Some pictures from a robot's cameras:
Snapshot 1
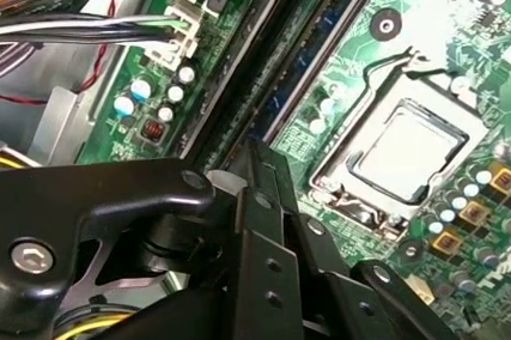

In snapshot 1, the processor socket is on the right.
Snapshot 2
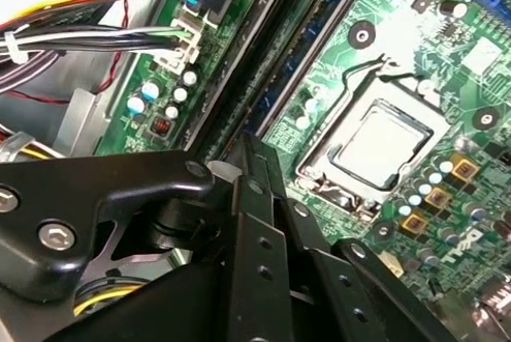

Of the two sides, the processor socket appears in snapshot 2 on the right.
